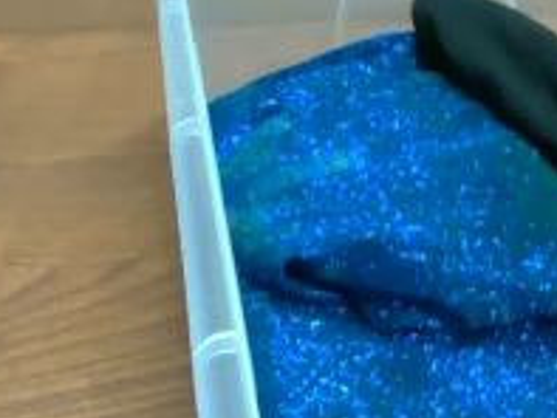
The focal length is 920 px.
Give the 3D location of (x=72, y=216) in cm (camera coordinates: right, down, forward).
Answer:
(-9.4, 0.2, 42.9)

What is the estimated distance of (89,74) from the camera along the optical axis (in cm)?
54.9

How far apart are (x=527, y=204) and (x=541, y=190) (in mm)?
12

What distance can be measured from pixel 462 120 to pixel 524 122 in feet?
0.083

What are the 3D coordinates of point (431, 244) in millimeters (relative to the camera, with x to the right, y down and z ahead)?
(48, 11, 291)

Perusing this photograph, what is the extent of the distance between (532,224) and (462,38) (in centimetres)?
12.9

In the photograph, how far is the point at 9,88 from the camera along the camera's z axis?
530 millimetres

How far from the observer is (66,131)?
19.37 inches

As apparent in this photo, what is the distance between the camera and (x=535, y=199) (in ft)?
1.026

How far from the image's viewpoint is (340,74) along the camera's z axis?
0.393 metres

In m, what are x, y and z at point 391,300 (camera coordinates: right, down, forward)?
(0.036, 0.029, 0.293)

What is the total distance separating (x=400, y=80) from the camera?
0.391 m

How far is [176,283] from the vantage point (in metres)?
0.391

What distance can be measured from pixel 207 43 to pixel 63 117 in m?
0.104

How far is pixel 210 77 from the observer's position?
1.509 ft

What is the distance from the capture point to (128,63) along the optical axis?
0.561 m

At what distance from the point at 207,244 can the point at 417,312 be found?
9.9 cm
